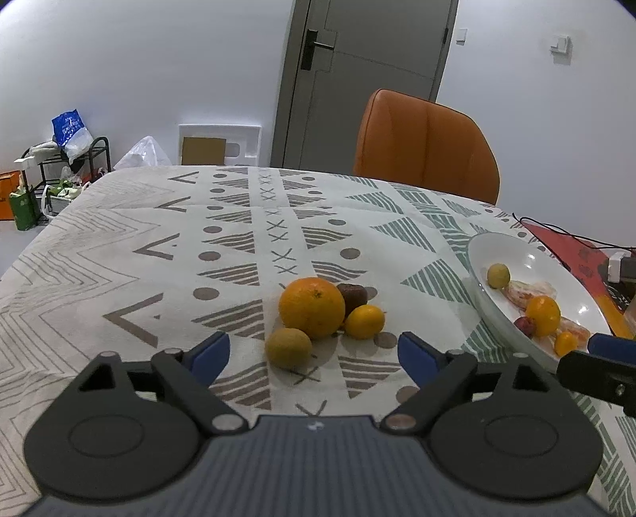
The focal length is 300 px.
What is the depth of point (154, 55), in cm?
109.3
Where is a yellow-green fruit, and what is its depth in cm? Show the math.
Location: (288, 347)
Endpoints: (264, 348), (311, 348)
Size in the image = 311 - 264 = 47 px
Physical size ≈ 2.8 cm
Depth = focal length * physical size / size in the image = 300 * 2.8 / 47 = 17.9 cm
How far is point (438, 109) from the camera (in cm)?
70.4
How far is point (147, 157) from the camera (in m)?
1.256
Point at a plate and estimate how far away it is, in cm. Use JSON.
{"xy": [531, 266], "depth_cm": 29.6}
